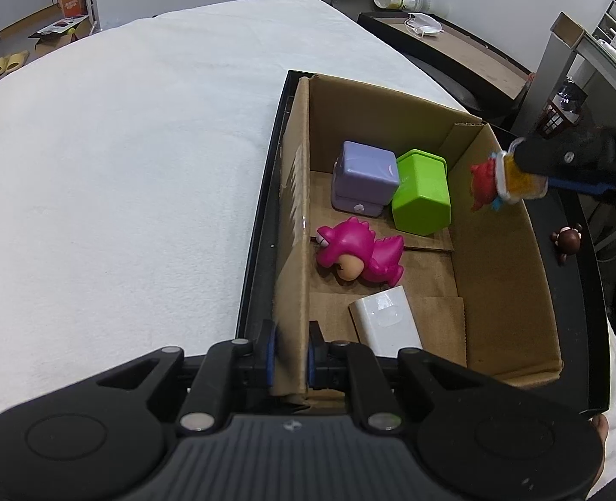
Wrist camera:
[request] I'd like the distance from the camera to the spot at (192, 38). (Unit: metres) Roughly is fine.
[reply] 0.38 meters
[request] camera to the spot at (441, 271) distance pls
(Unit: metres) Roughly is fine.
[reply] 0.25 meters
[request] How much extra distance from the camera does the spot at (441, 366) have compared with the spot at (394, 439) in metres? Roughly is fine.
[reply] 0.03 meters
[request] Is the spot at (320, 209) nearer than 0.42 meters to the camera or not?
[reply] yes
